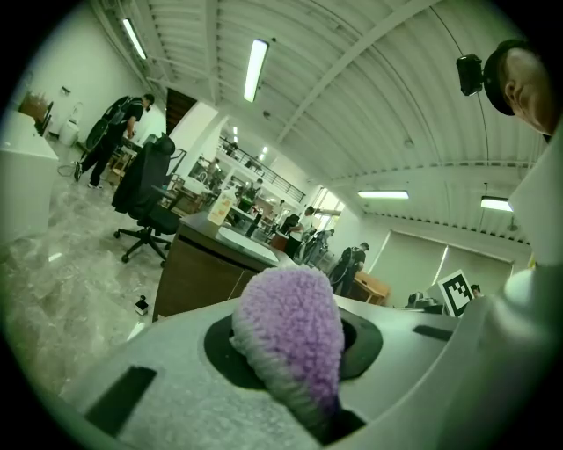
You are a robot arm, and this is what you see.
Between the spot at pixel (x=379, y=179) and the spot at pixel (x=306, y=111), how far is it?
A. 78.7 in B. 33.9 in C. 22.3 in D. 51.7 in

A

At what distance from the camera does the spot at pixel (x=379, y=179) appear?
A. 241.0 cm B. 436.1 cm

A

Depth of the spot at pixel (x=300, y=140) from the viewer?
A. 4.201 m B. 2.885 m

B

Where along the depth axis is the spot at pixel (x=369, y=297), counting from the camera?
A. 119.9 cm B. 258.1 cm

B

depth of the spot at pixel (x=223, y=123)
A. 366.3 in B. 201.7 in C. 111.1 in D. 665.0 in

C

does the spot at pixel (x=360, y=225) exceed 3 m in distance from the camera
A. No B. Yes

B

